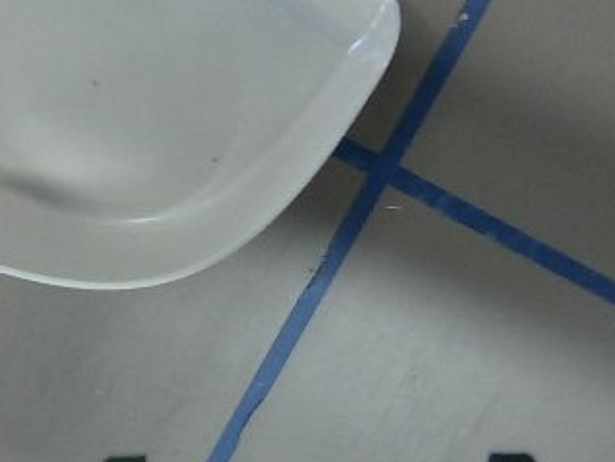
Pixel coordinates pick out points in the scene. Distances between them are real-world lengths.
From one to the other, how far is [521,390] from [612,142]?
123 mm

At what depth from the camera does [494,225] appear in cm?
42.3

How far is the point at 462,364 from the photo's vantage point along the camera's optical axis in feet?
1.436

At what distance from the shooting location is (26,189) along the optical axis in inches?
15.29

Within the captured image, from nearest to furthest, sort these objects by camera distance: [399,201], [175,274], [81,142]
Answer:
[175,274] → [81,142] → [399,201]

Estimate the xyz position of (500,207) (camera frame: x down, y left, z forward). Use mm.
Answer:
(-10, -87, 421)

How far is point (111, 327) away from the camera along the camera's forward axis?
1.348 feet

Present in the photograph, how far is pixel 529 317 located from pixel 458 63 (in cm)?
12.4

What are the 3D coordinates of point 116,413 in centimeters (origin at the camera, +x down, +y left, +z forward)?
(8.5, 8.9, 42.1)

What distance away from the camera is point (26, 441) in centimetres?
41.9

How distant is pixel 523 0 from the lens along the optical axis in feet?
1.313

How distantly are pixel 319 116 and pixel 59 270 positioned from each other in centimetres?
13.0

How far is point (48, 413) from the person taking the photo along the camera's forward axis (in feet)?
1.367

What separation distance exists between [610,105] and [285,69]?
14.5 cm

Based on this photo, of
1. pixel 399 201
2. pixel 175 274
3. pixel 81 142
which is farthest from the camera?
pixel 399 201

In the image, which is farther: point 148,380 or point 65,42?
point 148,380

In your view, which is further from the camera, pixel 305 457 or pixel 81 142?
pixel 305 457

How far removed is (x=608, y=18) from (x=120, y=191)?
8.76 inches

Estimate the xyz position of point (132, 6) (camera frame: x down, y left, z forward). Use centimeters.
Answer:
(-9.2, 7.2, 37.7)

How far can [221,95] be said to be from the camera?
0.390 meters

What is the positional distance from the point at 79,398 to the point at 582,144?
0.255 meters

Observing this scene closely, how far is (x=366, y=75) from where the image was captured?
0.395 meters
